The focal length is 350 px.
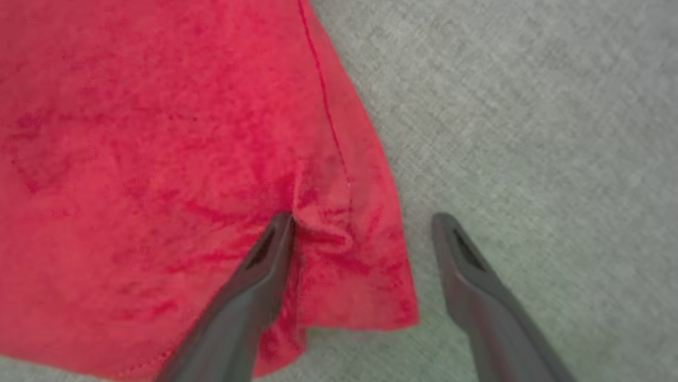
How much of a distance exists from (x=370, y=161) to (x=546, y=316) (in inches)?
2.87

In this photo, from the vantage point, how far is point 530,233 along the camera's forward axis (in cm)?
10.0

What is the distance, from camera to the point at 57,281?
0.099 m

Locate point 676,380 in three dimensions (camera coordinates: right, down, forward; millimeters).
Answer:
(118, 67, 108)

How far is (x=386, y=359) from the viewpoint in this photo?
100mm

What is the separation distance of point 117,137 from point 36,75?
0.089 ft

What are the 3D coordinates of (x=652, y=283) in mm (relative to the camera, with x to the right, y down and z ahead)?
(103, 30, 104)

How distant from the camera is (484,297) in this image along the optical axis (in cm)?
7.3

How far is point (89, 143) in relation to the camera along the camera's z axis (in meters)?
0.099

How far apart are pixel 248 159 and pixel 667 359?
0.154 meters

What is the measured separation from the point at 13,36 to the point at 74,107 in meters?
0.024

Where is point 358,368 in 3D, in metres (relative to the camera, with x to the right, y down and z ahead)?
(0.006, 0.052, 0.100)

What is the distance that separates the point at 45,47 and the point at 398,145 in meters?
0.100

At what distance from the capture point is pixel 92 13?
3.79 inches

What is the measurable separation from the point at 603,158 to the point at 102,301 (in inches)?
6.13

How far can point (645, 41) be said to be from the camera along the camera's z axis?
0.340ft

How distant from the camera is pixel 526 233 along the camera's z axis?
10.0 centimetres

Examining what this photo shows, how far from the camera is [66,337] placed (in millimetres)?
100
